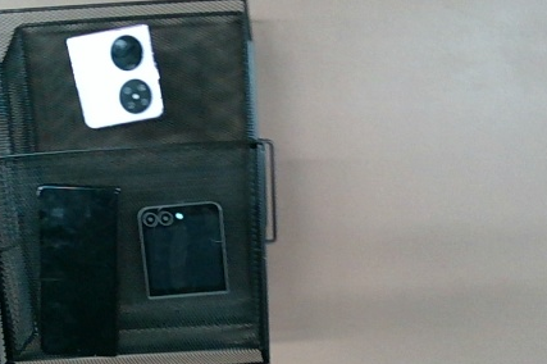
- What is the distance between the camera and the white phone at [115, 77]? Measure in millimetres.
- 461 millimetres
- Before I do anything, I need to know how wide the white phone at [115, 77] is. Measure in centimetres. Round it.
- 8 centimetres
